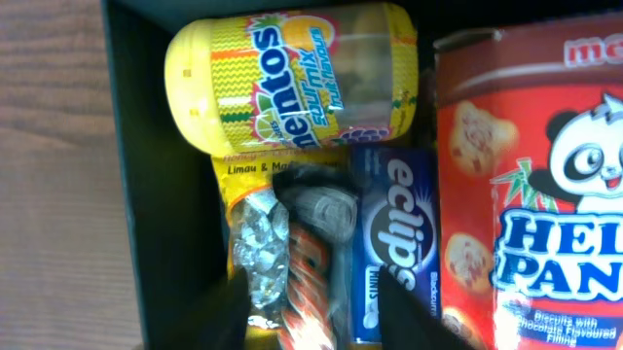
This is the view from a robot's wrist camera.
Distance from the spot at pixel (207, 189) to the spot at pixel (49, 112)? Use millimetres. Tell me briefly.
I get 133 millimetres.
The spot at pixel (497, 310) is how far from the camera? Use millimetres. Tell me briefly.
The depth is 99 millimetres.
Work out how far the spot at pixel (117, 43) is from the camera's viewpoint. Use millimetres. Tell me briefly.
The camera is 113 millimetres from the spot at pixel (117, 43).
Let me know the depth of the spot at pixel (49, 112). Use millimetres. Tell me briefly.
The depth is 206 millimetres.
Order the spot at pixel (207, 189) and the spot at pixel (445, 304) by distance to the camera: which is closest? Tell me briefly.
I'd say the spot at pixel (445, 304).
